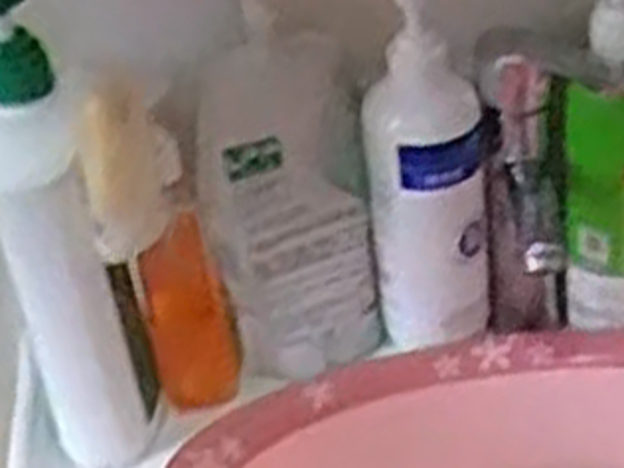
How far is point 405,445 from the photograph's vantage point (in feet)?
2.750

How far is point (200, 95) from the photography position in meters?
0.825

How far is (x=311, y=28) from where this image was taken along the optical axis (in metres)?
0.817

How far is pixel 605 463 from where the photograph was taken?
83.6 centimetres

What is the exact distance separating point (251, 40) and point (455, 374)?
0.227 metres

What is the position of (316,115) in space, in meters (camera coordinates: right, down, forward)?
(0.003, -0.067, 0.840)

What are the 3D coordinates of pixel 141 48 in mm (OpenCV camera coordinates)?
(-90, -99, 805)

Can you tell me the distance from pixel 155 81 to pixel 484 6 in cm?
18.4

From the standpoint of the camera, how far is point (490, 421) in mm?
855

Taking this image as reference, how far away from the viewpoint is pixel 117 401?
2.739 feet

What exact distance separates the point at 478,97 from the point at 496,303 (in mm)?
142

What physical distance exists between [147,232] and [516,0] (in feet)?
0.767

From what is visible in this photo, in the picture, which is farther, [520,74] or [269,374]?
[269,374]

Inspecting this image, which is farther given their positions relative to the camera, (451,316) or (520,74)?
(451,316)

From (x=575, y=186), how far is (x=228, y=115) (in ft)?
0.665

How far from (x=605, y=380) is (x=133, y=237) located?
28.7cm

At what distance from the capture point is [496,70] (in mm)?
813

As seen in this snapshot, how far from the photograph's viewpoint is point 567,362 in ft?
2.808

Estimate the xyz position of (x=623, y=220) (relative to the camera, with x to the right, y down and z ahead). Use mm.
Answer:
(182, -9, 850)

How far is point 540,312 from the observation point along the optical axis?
893 mm
